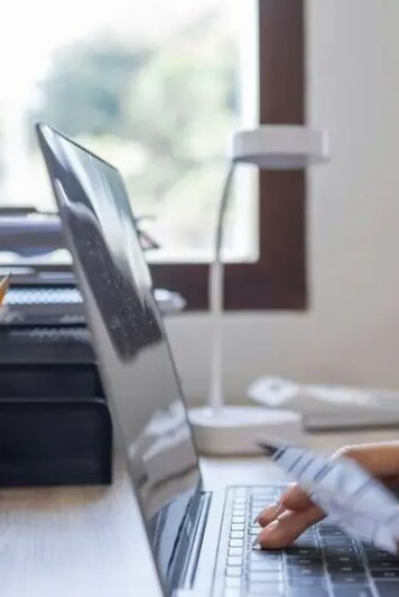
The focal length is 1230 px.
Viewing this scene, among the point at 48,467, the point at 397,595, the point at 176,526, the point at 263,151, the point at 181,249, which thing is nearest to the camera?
the point at 397,595

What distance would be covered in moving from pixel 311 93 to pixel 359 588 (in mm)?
1165

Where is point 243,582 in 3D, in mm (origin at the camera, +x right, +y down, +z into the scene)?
(24, 150, 662)

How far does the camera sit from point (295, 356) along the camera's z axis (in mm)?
1717

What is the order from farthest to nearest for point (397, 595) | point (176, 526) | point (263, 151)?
point (263, 151) → point (176, 526) → point (397, 595)

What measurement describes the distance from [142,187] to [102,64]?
0.19 m

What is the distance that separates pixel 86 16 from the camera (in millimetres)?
1815

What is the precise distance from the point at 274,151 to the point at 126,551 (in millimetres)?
632

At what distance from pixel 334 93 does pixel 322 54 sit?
58 mm

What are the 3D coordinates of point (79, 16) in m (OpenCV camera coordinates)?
(-0.18, -0.42, 1.81)

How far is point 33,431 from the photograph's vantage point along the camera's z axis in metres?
1.07

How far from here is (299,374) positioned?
1.72 meters

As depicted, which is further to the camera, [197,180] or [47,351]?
[197,180]

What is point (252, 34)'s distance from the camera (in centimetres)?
175

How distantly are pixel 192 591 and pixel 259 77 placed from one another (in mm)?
1170

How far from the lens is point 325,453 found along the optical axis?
3.78 ft

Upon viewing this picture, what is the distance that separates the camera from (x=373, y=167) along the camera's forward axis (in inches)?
67.6

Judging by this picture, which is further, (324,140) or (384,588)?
(324,140)

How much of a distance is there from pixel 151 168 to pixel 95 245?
108 cm

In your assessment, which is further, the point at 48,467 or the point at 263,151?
the point at 263,151

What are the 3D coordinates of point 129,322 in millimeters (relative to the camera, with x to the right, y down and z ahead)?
(-44, 15, 787)

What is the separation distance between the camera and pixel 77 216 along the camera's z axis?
2.30ft

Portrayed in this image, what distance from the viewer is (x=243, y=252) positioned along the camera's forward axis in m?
1.78
